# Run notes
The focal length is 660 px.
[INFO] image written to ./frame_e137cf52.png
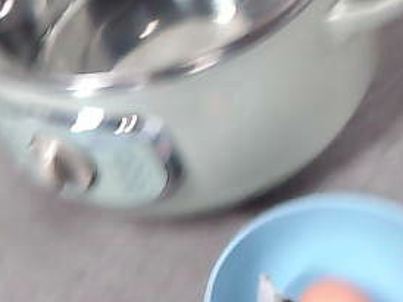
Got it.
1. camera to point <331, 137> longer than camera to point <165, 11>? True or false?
false
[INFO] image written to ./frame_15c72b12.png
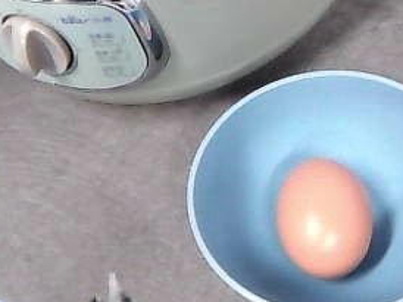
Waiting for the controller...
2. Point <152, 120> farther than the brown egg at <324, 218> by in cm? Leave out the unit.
9.1
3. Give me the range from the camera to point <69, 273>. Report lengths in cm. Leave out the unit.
36.3
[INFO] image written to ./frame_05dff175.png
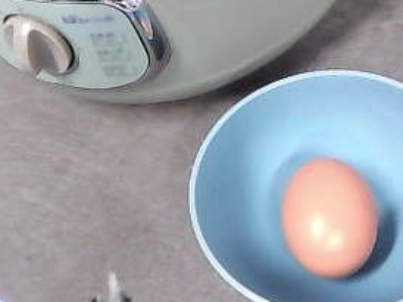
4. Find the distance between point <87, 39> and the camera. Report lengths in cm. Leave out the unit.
32.6
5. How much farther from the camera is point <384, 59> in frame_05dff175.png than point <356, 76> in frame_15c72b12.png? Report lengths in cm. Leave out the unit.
7.0
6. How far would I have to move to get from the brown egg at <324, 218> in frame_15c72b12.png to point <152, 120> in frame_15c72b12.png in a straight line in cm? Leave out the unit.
13.4
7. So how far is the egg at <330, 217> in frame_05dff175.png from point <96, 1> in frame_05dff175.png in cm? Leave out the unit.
14.6
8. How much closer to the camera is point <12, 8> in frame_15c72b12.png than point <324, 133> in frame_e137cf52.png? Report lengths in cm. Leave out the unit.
6.1
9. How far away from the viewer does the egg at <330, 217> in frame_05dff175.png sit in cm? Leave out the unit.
31.1
